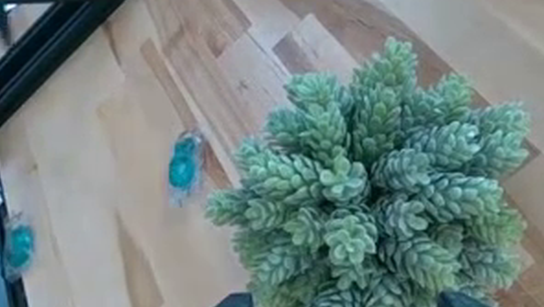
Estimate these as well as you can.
Say which is nearer to the lens: pixel (158,265) or pixel (243,15). Use a full sentence. Between pixel (158,265) and pixel (243,15), the one closer to the camera is pixel (158,265).
i need the depth for pixel (107,212)
Measure in millimeters. Use a full sentence. In this image, the depth of pixel (107,212) is roughly 536 millimeters.
Is the distance from the camera to pixel (377,258) smaller than the distance from the camera to pixel (22,177)? Yes
closer one? pixel (30,282) / pixel (532,298)
Use a full sentence. Depth-wise, of pixel (30,282) and pixel (532,298), the nearer is pixel (532,298).
Give an estimate of the distance between pixel (30,282) and pixel (532,298). Measure in millimeters. Use a full sentence. Measured point to point, pixel (30,282) and pixel (532,298) are 443 millimeters apart.
